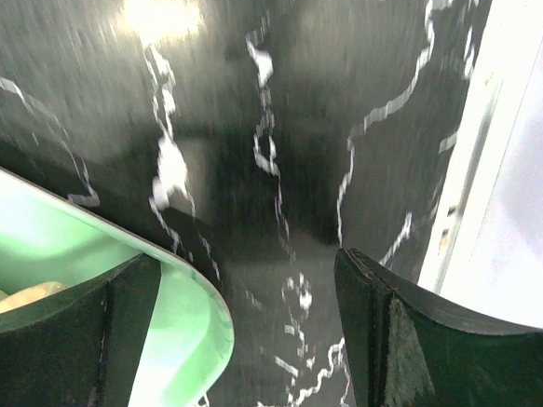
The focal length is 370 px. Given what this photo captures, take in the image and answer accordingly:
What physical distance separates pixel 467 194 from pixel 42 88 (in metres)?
0.184

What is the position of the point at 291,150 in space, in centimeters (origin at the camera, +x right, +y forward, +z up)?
(0.8, 13.9, 2.0)

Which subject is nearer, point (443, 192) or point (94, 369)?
point (94, 369)

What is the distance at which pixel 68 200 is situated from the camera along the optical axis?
0.140 meters

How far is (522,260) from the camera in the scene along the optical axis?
0.175 m

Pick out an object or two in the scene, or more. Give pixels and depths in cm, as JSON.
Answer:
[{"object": "metal rail", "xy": [490, 172], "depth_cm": 17.3}]

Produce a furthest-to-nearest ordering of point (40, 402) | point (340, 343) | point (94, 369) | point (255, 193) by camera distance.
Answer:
point (340, 343)
point (255, 193)
point (94, 369)
point (40, 402)

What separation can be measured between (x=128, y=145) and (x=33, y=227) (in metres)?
0.050

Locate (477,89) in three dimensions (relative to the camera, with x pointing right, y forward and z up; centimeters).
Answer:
(7.6, 13.6, 4.2)

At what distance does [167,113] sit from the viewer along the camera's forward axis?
13.0cm

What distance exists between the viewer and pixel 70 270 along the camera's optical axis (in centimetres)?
14.8

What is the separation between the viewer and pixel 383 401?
0.304 feet

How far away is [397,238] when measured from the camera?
0.159 m

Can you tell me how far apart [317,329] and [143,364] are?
86 millimetres

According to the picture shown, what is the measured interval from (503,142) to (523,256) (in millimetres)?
55

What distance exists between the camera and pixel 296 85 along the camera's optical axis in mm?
129

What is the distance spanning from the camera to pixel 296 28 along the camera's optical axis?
121 mm

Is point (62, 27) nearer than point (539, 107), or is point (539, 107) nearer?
point (62, 27)
